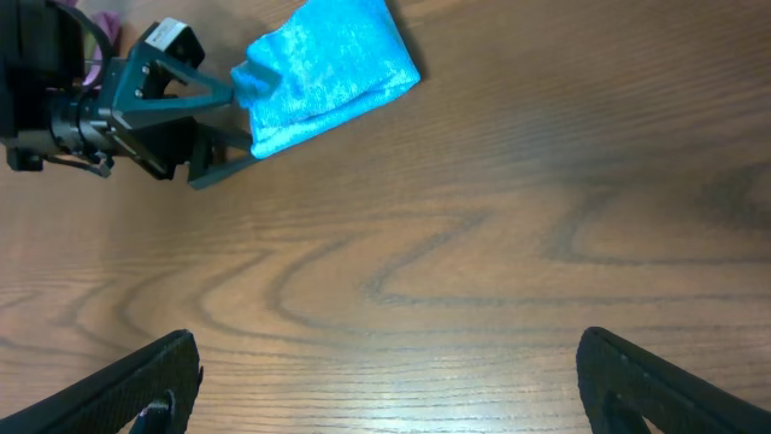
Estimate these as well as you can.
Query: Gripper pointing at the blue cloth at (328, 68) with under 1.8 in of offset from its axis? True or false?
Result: false
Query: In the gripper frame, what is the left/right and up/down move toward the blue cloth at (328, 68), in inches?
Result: left by 1.9 and up by 1.8
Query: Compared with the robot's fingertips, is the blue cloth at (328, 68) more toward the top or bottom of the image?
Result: top
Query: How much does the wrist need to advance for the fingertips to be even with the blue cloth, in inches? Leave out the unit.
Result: 11.4
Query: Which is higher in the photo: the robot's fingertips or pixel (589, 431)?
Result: the robot's fingertips
